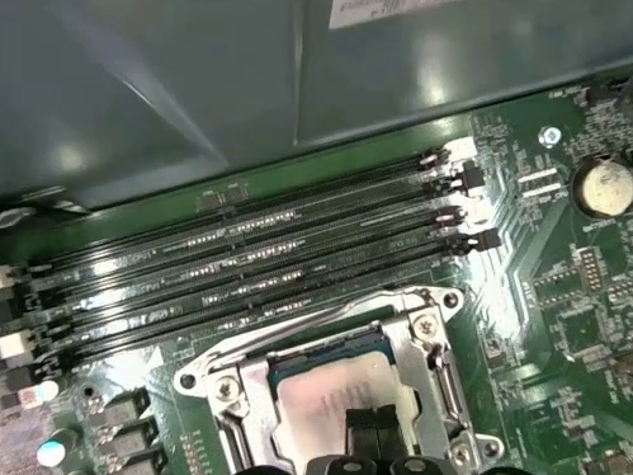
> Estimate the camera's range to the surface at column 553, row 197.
The depth is 17.9 centimetres.
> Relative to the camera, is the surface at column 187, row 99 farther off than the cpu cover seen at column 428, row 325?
no
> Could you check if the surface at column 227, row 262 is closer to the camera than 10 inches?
yes
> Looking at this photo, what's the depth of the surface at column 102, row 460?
Roughly 17.0 centimetres from the viewpoint.
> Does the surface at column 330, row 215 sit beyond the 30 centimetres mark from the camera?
no
